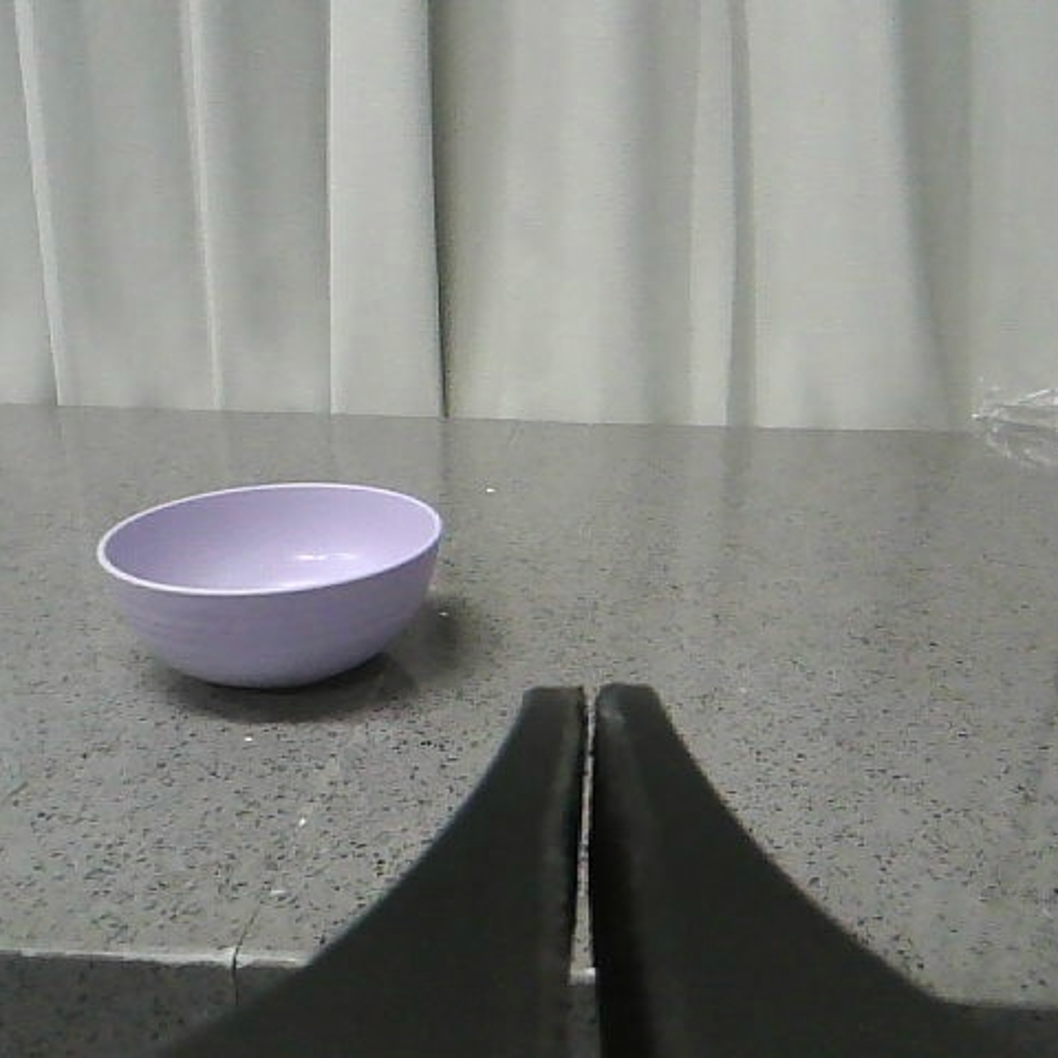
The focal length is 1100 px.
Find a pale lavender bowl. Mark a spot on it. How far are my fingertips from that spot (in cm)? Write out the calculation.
Where the fingertips would meet: pixel (595, 770), depth ≈ 12.0 cm
Pale lavender bowl: pixel (239, 594), depth ≈ 38.6 cm
Ahead = object depth − fingertip depth = 38.6 − 12.0 = 26.6 cm
Right of the fingertips ≈ -12.5 cm
Down from the fingertips ≈ 0.4 cm
Straight-line distance = √(ahead² + right² + down²) = √(26.6² + (-12.5)² + 0.4²) = 29.4 cm
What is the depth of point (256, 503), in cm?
50.3
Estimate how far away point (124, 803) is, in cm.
36.4
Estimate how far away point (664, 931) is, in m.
0.073
